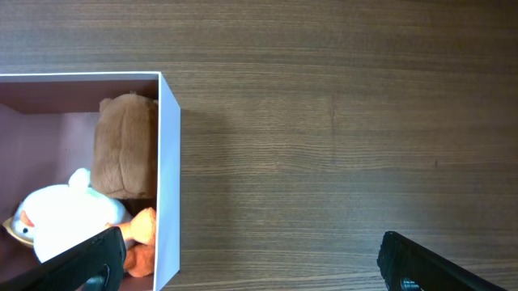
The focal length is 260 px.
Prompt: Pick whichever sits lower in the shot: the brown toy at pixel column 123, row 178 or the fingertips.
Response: In the shot, the fingertips appear lower than the brown toy at pixel column 123, row 178.

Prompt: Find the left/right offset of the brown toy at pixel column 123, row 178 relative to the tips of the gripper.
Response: Estimate: 12.2 centimetres to the left.

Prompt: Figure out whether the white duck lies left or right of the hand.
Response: Left for the white duck.

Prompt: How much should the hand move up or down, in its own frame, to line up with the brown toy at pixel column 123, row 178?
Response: Go 5.6 centimetres down.

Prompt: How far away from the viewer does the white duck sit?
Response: 23.5 centimetres.

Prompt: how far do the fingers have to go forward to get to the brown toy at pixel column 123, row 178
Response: About 13.2 centimetres along the axis.

